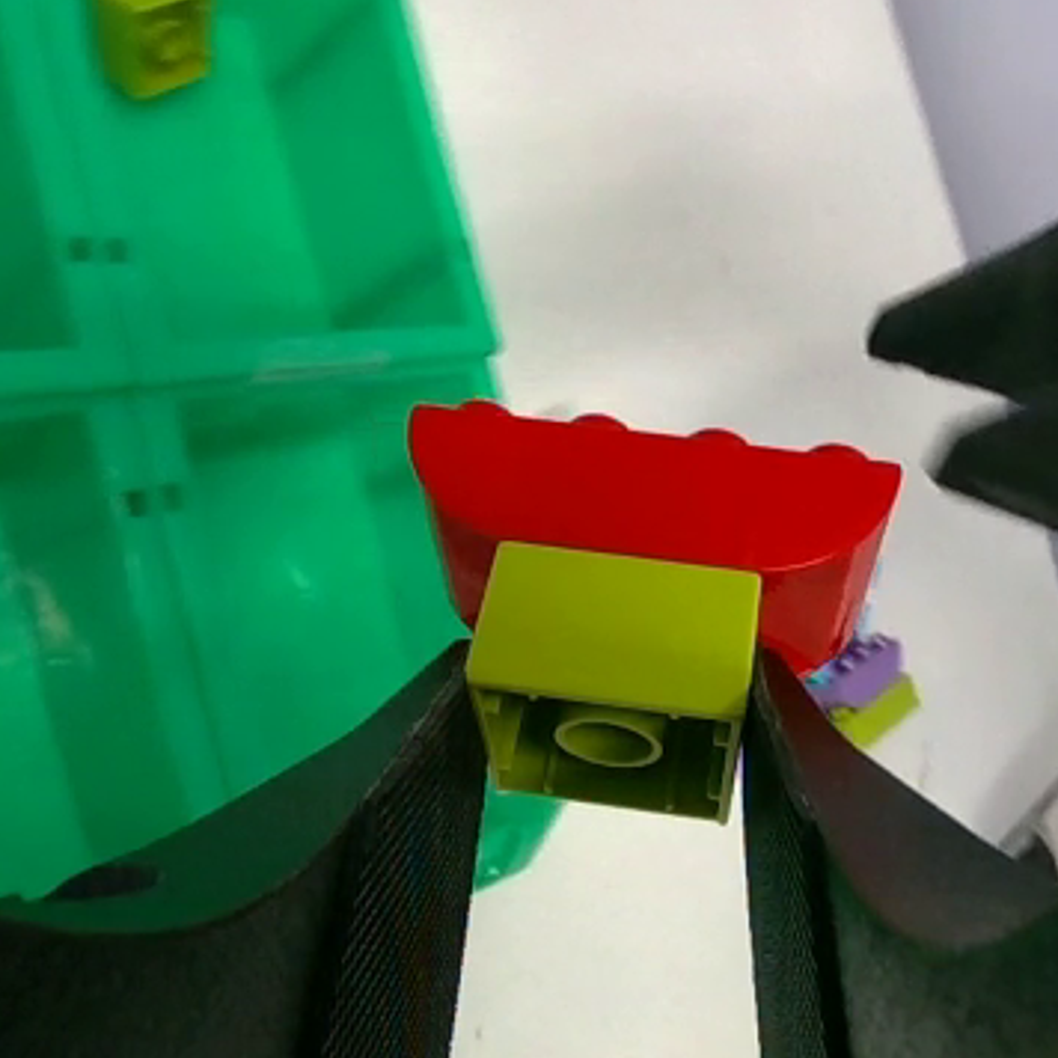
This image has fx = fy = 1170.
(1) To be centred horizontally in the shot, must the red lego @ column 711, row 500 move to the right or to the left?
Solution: left
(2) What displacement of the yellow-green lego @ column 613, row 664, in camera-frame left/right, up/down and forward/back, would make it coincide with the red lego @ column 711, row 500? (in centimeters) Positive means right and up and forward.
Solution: (+1.1, +1.8, +1.3)
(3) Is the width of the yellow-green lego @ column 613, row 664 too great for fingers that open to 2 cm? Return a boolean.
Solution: True
